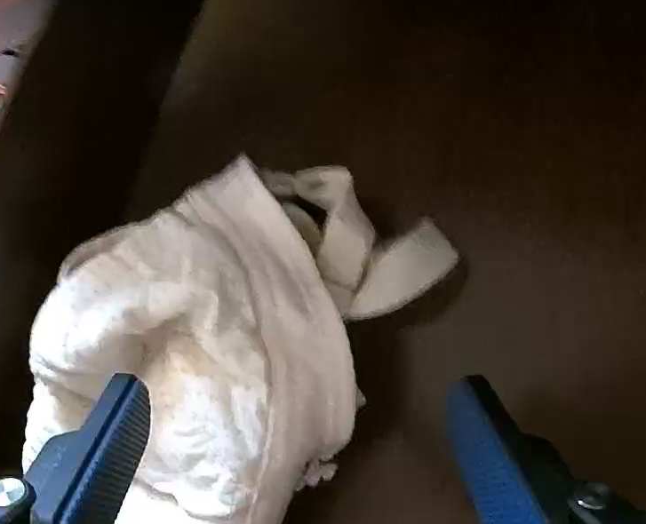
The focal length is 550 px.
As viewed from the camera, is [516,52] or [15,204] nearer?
[516,52]

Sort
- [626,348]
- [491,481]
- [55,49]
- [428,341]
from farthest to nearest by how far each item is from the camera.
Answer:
[55,49] → [428,341] → [626,348] → [491,481]

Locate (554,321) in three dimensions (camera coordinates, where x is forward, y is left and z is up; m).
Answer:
(0.131, -0.059, -0.015)

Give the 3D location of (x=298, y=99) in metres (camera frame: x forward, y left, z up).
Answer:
(0.197, 0.009, 0.061)

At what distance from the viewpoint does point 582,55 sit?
0.141m

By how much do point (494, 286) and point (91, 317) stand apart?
116 millimetres

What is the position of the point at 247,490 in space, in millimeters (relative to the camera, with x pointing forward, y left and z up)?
(134, 19, -60)

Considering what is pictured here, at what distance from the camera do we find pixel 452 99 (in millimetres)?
162

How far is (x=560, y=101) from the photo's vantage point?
0.142 metres

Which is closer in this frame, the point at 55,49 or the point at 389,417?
the point at 389,417

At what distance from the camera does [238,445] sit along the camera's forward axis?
136 mm

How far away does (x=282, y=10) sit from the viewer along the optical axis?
0.217 m

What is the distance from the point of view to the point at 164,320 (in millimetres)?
150

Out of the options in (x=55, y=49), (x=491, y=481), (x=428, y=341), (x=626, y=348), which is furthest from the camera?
(x=55, y=49)

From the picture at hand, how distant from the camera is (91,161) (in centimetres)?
24.3

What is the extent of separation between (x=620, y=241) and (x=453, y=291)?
0.158 ft

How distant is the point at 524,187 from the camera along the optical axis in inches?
5.60

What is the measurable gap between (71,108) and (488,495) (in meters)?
0.231

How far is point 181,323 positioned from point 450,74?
11.3 centimetres

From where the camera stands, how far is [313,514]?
155 millimetres

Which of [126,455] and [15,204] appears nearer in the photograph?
[126,455]

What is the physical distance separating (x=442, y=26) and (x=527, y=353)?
4.38 inches

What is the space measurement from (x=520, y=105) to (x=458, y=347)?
72 mm
